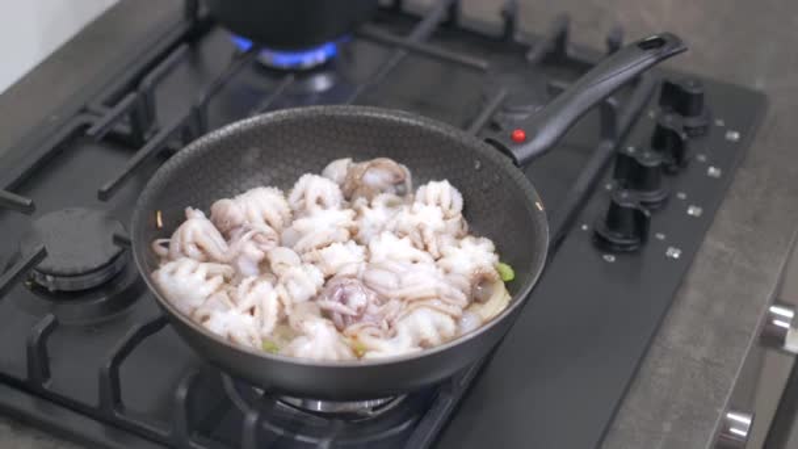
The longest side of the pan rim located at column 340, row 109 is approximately 28 cm.
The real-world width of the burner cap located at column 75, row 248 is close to 7 cm.
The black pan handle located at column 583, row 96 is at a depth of 132 cm.
